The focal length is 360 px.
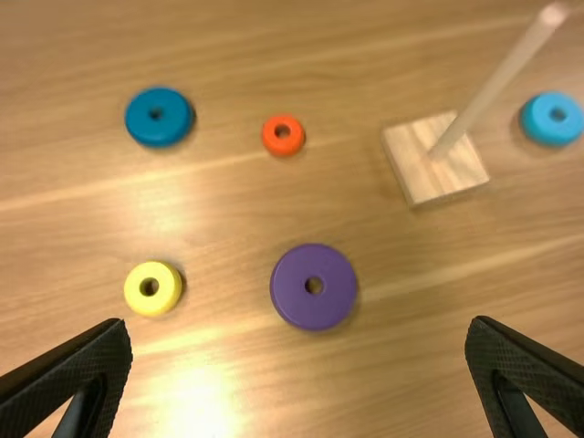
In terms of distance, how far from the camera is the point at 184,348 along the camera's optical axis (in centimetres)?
31.2

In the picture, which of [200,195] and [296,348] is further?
[200,195]

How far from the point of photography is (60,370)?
0.06m

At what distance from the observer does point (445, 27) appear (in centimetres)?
43.0

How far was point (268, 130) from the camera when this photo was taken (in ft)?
1.17

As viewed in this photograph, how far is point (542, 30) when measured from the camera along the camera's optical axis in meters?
0.21

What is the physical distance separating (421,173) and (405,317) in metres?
0.14

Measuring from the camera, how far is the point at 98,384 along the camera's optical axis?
6.8 centimetres

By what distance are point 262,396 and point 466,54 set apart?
432 millimetres

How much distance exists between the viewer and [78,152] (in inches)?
14.35

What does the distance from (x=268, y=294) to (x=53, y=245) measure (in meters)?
0.21

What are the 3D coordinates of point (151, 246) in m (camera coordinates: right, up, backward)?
(-0.137, -0.028, -0.338)

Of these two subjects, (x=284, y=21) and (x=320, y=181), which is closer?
(x=320, y=181)

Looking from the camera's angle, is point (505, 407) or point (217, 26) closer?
point (505, 407)

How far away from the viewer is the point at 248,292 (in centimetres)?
32.8

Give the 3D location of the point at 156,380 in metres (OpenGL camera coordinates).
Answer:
(-0.118, -0.140, -0.303)

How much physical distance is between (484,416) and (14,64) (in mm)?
592

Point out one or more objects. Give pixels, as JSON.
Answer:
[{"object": "yellow ring", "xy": [167, 297]}]
